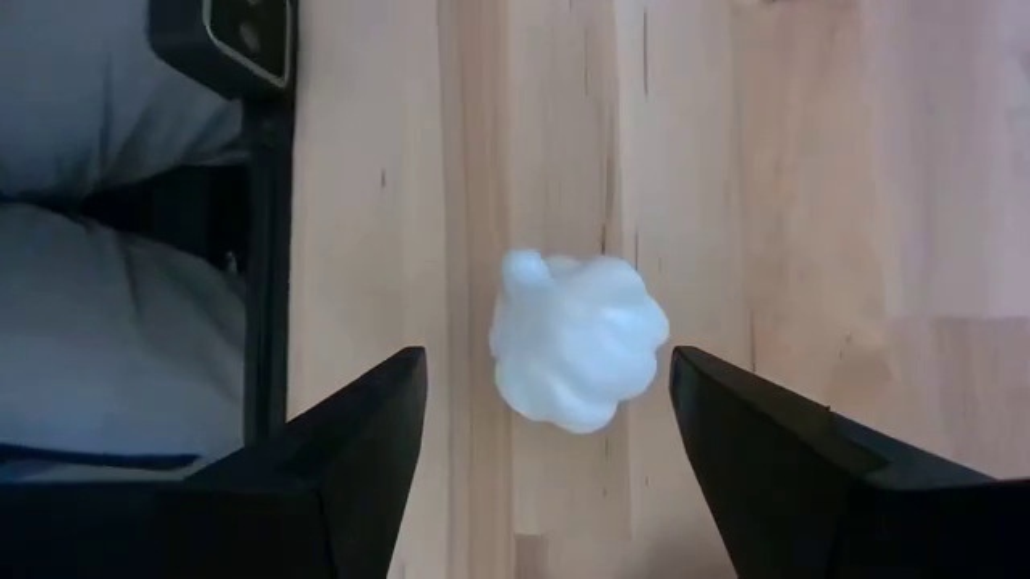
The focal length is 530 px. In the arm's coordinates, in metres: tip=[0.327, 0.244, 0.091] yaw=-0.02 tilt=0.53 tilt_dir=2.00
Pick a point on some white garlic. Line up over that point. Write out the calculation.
White garlic: at (575, 341)
Going straight down, the gripper lands at: (585, 366)
Offset right in the image ≈ -0.003 m
Offset up in the image ≈ 0.007 m
Image right, in the arm's axes = (cos(yaw), sin(yaw)) = (cos(-0.02), sin(-0.02)) = (1.000, -0.020)
Image up, in the arm's axes = (-sin(yaw), cos(yaw)) = (0.020, 1.000)
Move = offset right × image right + offset up × image up = -0.003 × (1.000, -0.020) + 0.007 × (0.020, 1.000) = (-0.003, 0.007) m
New position = tip + move = (0.327, 0.244) + (-0.003, 0.007) = (0.324, 0.251) m
Distance to move = √((-0.003)² + 0.007²) = 0.008 m
Lined up before moving (within 0.02 m)? 0.008 < 0.02, so yes
